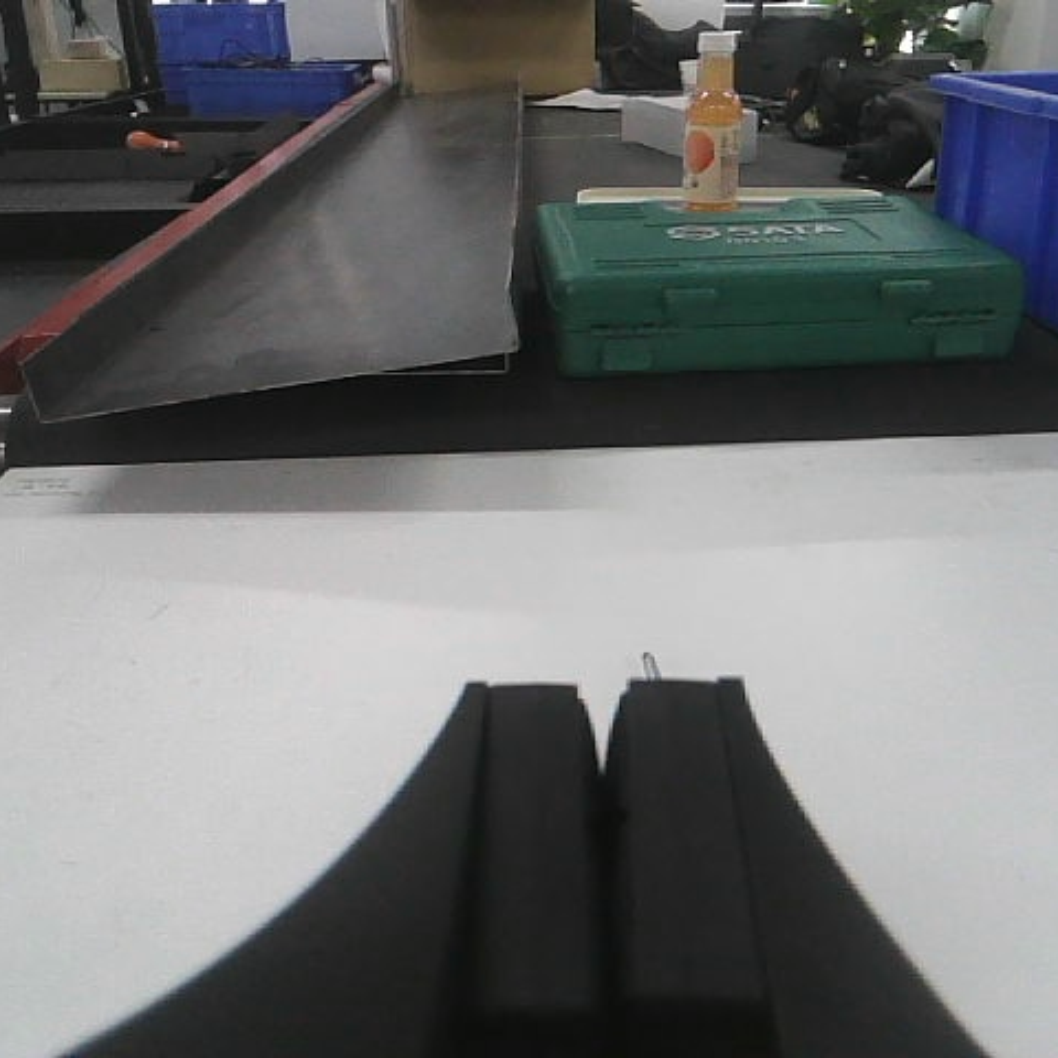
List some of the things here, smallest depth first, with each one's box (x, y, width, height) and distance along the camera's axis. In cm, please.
1. green plastic tool case: [538, 196, 485, 179]; 75.6 cm
2. orange sauce bottle: [681, 31, 62, 181]; 118.2 cm
3. black bag: [842, 82, 101, 105]; 149.6 cm
4. black bag: [782, 57, 126, 88]; 192.8 cm
5. cardboard box: [399, 0, 196, 95]; 259.9 cm

